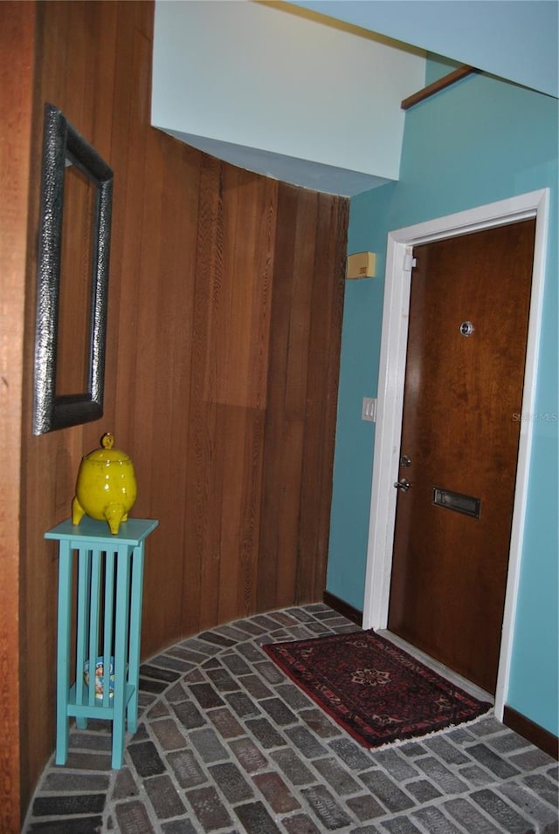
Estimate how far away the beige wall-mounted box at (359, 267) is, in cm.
326.4
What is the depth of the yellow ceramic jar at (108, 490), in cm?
206.4
